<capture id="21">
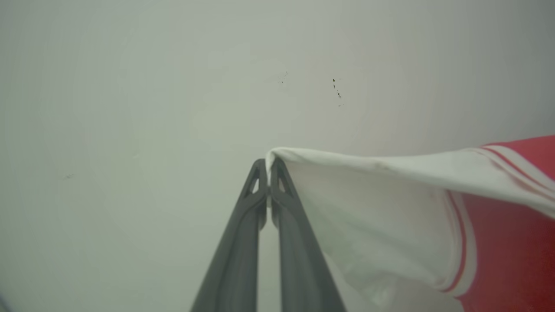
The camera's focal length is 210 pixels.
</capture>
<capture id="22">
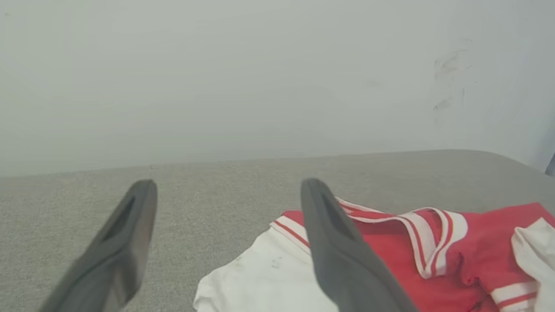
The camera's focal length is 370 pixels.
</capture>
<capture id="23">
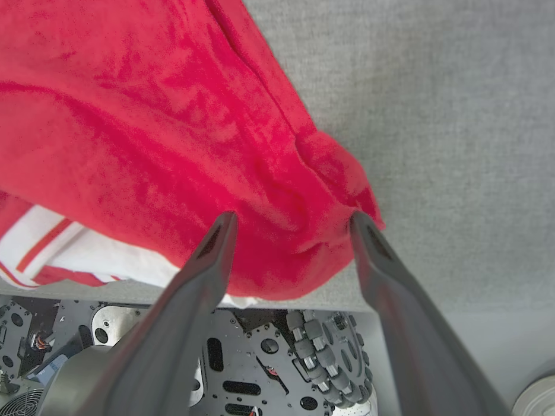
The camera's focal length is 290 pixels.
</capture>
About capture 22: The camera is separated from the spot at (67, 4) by 494 millimeters.
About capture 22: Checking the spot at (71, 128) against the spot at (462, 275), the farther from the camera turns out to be the spot at (71, 128).
